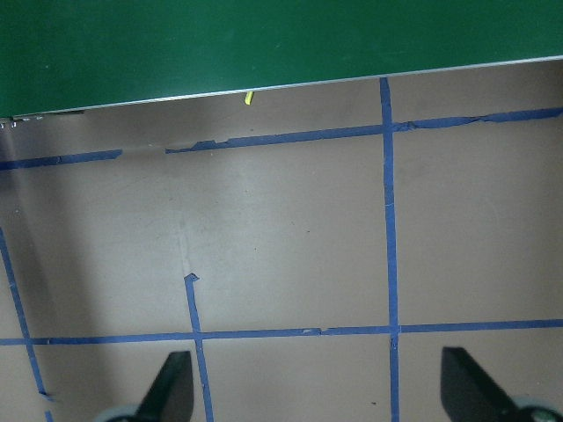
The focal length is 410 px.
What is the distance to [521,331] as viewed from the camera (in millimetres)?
486

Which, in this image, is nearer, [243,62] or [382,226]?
[243,62]

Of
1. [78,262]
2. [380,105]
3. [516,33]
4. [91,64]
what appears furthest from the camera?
[78,262]

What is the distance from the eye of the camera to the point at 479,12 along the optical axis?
0.341m

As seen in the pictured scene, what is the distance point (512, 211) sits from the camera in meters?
0.453

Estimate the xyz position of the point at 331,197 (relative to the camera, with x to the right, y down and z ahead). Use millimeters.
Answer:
(53, -15, 468)

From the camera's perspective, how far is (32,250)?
0.522 metres

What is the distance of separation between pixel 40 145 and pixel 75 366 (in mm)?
302

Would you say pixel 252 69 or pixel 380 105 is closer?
pixel 252 69

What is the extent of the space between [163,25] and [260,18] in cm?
9.0

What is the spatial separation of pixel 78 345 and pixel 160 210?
0.232 meters

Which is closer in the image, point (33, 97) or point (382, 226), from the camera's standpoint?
point (33, 97)

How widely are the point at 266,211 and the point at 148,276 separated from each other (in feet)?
0.579

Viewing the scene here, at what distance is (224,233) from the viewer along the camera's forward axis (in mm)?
491

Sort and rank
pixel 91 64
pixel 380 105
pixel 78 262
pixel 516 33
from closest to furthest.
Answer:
1. pixel 516 33
2. pixel 91 64
3. pixel 380 105
4. pixel 78 262

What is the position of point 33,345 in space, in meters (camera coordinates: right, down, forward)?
(-0.346, 0.187, 0.558)

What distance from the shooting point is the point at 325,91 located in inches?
17.36

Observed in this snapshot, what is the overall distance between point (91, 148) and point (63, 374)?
1.060 ft

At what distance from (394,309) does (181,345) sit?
27.8 centimetres

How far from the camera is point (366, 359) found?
0.514 metres

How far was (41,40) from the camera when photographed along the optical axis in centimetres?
38.4

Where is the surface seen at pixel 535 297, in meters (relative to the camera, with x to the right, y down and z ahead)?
(0.293, 0.102, 0.474)

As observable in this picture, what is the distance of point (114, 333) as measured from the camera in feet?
1.771
